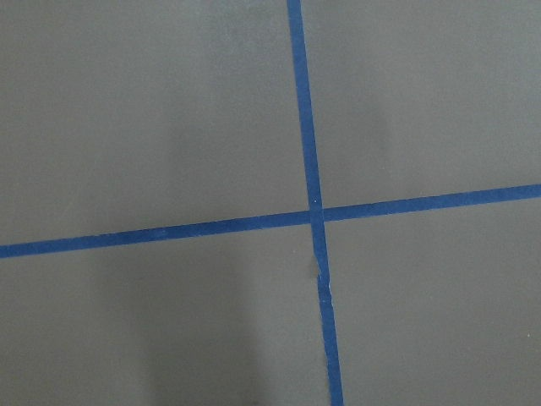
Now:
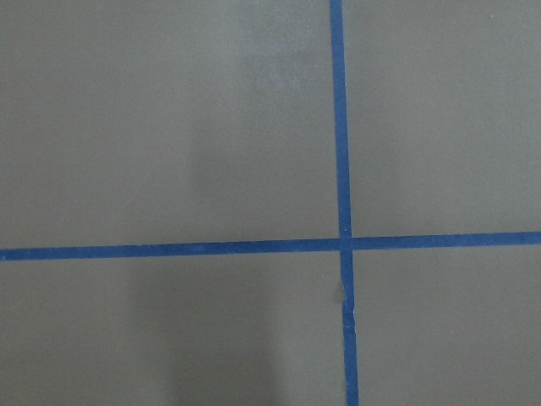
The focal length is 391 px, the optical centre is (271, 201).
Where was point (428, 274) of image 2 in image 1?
[405, 240]
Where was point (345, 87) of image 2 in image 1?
[304, 45]
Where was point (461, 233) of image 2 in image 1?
[437, 195]
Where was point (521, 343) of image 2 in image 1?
[503, 303]
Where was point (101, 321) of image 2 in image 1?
[66, 318]
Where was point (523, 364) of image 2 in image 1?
[506, 323]
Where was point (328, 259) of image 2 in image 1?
[299, 233]
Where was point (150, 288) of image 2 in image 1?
[114, 279]
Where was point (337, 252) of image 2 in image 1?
[308, 225]
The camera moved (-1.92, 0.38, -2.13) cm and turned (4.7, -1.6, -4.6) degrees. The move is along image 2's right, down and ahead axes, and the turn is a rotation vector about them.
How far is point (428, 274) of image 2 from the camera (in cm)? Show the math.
Same point in image 1: (405, 240)
Lens distortion: small
Without the rotation = (405, 240) rotated by (-4.7, 1.6, 4.6) degrees = (414, 285)
Disparity in x = 414 - 428 = -14 px
Pixels from centre = 414 - 271 = 143 px
Depth = (focal length * move right - pixels from centre * move ahead) / disparity = (391 * (-1.92) - 143 * (-2.13)) / (-14) = (-750.72 - (-304.59)) / (-14) = -446.13 / (-14) = 31.9 cm
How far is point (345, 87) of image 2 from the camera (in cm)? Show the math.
Same point in image 1: (304, 45)
Lens distortion: small
Without the rotation = (304, 45) rotated by (-4.7, 1.6, 4.6) degrees = (325, 84)
Disparity in x = 325 - 345 = -20 px
Pixels from centre = 325 - 271 = 54 px
Depth = (focal length * move right - pixels from centre * move ahead) / disparity = (391 * (-1.92) - 54 * (-2.13)) / (-20) = (-750.72 - (-115.02)) / (-20) = -635.7 / (-20) = 31.8 cm
